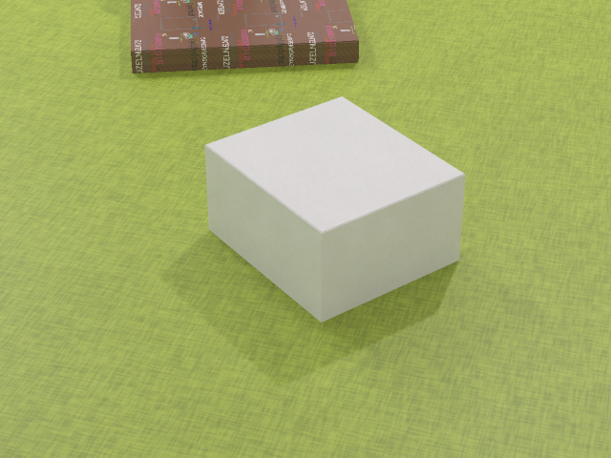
Operator: How much farther into the scene does the book @ 240,34 lie than the box @ 334,205?
Robot: The book @ 240,34 is farther by 11.9 inches.
Operator: Camera-to-point at 331,420 range?
Robot: Around 29.7 inches.
Operator: Find the depth of the point at 66,322.
Robot: About 32.6 inches from the camera.
